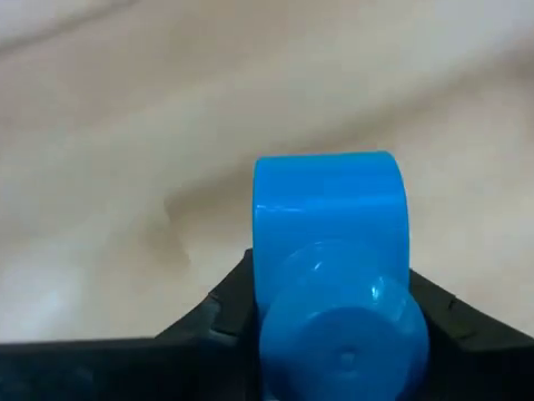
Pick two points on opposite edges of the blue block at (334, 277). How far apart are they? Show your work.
True size ≈ 3.2 cm
Edge pixels: (255, 282), (409, 274)
Apparent size = √((409 − 255)² + (282 − 274)²) = 154 px
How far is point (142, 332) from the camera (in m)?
0.190
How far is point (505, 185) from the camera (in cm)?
20.0
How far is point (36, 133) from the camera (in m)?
0.169
